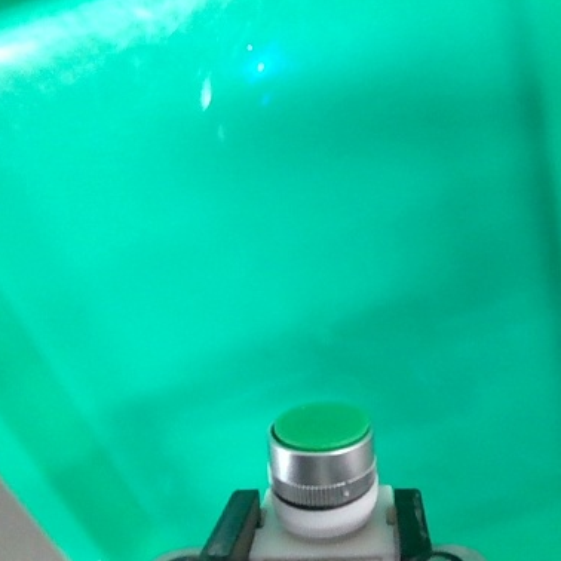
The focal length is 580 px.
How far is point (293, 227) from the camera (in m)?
0.221
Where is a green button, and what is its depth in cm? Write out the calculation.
Pixel: (318, 426)
Opposite edges: (273, 427), (368, 427)
Span in pixels = 368 - 273 = 95 px
Physical span ~ 2.5 cm
Distance = focal length * physical span / span in pixels = 580 * 2.5 / 95 = 15.3 cm
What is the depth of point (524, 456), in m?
0.288
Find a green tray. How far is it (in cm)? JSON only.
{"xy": [199, 201], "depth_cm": 21.2}
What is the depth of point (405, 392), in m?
0.261
